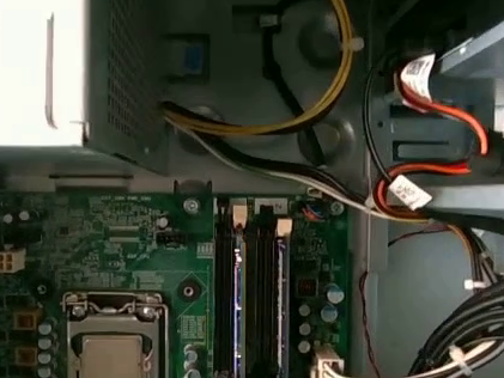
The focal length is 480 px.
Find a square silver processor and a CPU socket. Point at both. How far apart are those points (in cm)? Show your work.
Square silver processor: pixel (113, 357), depth ≈ 23.6 cm
CPU socket: pixel (115, 329), depth ≈ 23.6 cm
Difference across the image ≈ 1.4 cm
Depth difference = 23.6 − 23.6 = 0.0 cm
Total distance = √(difference across the image² + depth difference²) = √(1.4² + 0.0²) = 1.4 cm
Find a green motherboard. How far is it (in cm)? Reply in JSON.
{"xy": [52, 314], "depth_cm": 24.0}
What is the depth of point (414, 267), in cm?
25.3
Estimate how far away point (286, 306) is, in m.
0.22
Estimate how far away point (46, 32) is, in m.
0.10
